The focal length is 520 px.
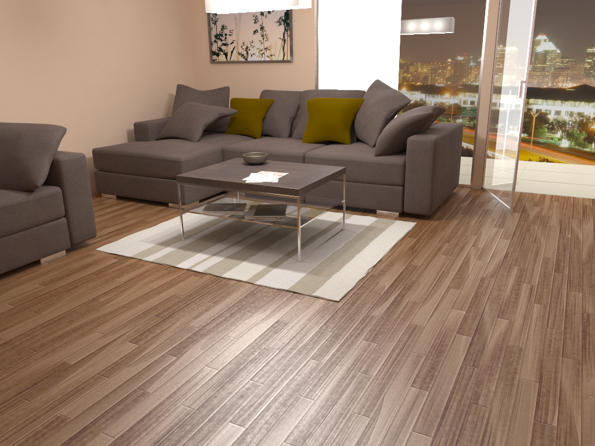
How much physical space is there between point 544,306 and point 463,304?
18.5 inches

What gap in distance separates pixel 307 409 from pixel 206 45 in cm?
590

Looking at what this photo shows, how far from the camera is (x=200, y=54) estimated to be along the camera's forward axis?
7.08 m

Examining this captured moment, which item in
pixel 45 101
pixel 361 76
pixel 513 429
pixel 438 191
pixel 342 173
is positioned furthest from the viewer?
pixel 361 76

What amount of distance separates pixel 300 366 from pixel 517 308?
1411 mm

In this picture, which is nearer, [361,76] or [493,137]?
[493,137]

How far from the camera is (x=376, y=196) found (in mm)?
4867

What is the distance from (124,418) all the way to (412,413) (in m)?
1.21

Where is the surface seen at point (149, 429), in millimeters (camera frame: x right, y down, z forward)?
(-605, 841, 2098)

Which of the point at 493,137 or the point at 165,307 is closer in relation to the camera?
the point at 165,307

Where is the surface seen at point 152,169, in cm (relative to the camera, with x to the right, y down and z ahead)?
(-147, -55, 523)

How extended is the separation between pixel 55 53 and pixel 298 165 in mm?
2916

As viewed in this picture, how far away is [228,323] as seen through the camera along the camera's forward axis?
2.93 m

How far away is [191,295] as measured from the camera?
3.30 metres

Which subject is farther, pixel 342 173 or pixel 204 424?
pixel 342 173

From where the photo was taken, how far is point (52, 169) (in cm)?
390

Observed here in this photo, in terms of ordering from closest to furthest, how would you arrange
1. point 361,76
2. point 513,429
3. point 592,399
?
1. point 513,429
2. point 592,399
3. point 361,76

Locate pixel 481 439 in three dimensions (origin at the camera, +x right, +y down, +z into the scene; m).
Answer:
(0.72, 0.85, 2.01)

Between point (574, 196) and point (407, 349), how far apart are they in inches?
149

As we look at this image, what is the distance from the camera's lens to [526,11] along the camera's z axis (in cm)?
457

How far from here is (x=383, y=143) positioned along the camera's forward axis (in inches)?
188

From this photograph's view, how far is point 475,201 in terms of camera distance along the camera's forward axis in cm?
533

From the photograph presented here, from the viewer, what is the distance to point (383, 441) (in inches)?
79.2
